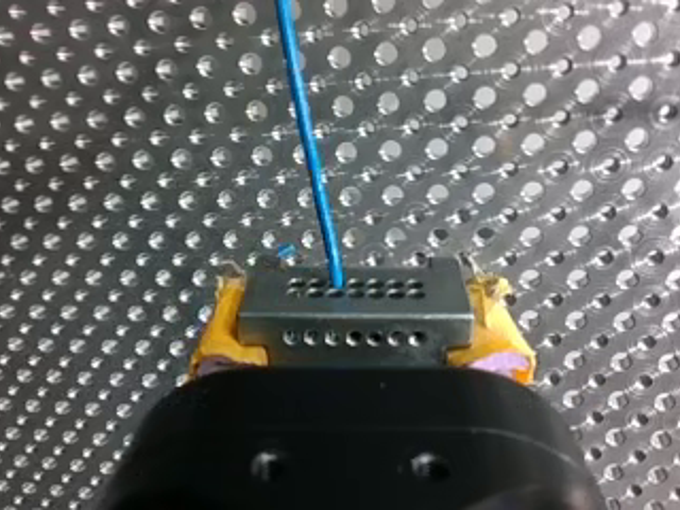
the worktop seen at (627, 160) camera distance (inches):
10
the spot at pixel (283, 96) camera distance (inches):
11
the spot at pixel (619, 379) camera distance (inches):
11
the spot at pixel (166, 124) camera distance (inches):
12
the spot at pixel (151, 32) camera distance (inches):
12
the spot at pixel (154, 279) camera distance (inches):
13
